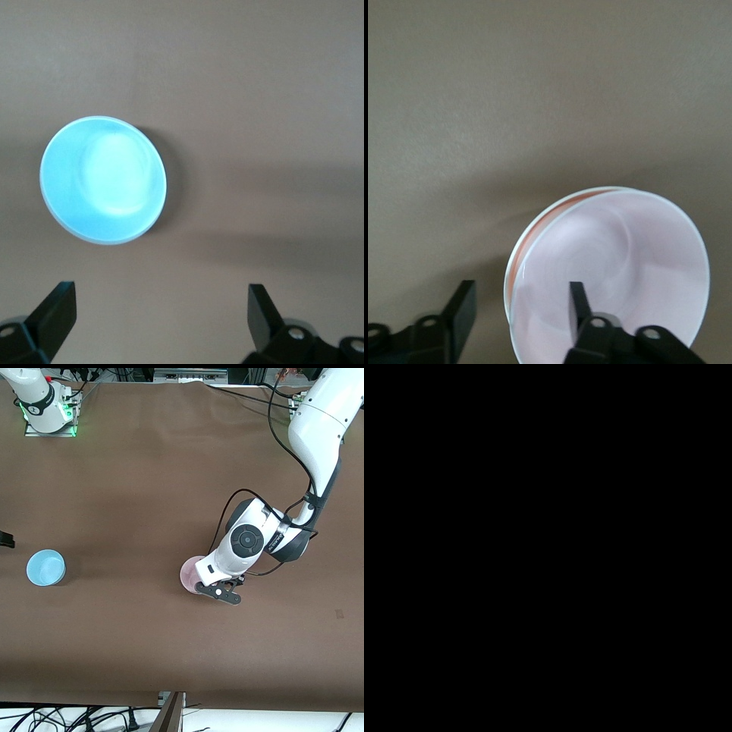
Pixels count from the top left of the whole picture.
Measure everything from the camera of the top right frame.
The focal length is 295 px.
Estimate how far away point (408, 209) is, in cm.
20.0
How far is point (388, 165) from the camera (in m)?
0.197
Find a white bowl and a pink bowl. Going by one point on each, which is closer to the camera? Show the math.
White bowl: at (509, 275), depth ≈ 18.9 cm
Pink bowl: at (629, 257), depth ≈ 21.3 cm
Comparison: 18.9 < 21.3
Closer to the camera: white bowl
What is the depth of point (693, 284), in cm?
18.4
